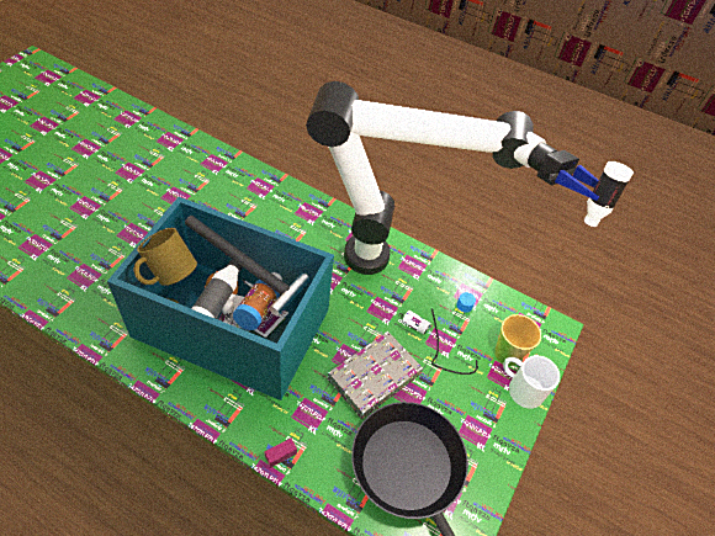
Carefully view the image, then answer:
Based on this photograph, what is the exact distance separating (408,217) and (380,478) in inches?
56.58

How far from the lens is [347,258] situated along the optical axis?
1.52 meters

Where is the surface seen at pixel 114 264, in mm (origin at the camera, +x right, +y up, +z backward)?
(-602, 9, -1474)

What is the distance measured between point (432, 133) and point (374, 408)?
1.998 ft

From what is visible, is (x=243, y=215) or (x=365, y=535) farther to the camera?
(x=243, y=215)

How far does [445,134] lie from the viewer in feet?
4.21

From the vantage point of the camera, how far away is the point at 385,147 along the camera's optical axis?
273.8 cm

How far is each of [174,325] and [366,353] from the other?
425mm

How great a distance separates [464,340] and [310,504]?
52.8cm

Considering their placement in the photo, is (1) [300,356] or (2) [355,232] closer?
(1) [300,356]

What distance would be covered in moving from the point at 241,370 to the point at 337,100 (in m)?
0.59

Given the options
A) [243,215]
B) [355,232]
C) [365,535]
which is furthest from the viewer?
[243,215]

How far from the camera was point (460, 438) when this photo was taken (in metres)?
1.24

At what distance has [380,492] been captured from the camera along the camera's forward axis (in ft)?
3.93

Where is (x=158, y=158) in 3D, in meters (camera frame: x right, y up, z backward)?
(-0.571, 0.315, -1.708)

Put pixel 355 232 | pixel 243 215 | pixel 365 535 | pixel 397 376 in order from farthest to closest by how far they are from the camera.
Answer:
pixel 243 215 > pixel 355 232 > pixel 397 376 > pixel 365 535

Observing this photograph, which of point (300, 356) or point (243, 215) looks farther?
point (243, 215)

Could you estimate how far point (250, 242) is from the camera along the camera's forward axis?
133.7cm

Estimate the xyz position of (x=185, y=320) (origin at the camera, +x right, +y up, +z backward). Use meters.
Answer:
(-0.342, -0.105, -1.182)

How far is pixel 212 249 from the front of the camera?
4.664ft

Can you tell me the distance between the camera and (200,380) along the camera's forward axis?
1.31 m

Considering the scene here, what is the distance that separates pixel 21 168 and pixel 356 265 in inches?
38.04

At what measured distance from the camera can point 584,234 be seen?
99.44 inches
